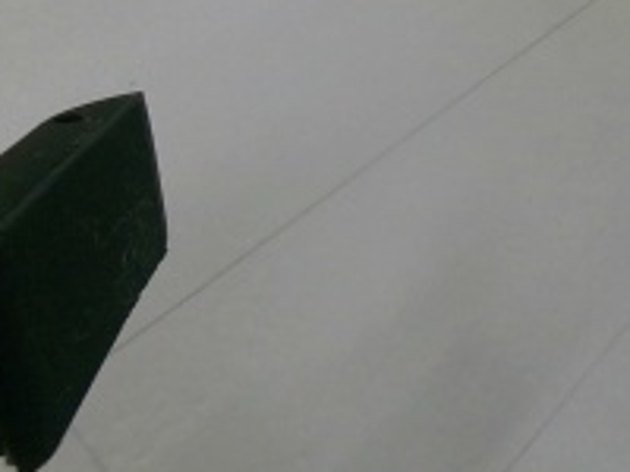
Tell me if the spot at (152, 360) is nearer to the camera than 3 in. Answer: No
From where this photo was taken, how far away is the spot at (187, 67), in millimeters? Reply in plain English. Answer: Measured from the camera, the spot at (187, 67) is 240 mm away.
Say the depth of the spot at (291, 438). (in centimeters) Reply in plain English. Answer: Measured from the camera, the spot at (291, 438) is 16.5 cm away.
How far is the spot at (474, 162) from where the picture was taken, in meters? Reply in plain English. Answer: In this image, the depth of the spot at (474, 162) is roughly 0.214 m.
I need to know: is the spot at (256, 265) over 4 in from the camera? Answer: Yes
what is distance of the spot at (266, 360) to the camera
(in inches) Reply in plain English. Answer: The spot at (266, 360) is at a depth of 7.0 in.
